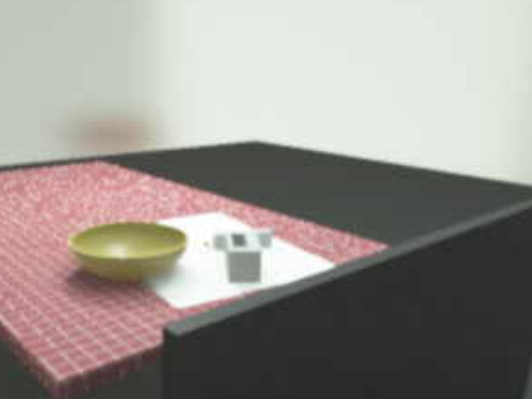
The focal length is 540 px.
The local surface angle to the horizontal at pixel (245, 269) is 90°.
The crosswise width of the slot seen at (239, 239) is 1 inch.
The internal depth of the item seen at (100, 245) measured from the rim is 2 inches.
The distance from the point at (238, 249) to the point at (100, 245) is 11 inches.
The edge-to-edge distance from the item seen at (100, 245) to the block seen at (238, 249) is 3 inches.
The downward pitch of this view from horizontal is 14°.
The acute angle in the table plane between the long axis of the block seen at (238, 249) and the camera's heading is 8°.
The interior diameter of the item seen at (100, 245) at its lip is 8 inches.
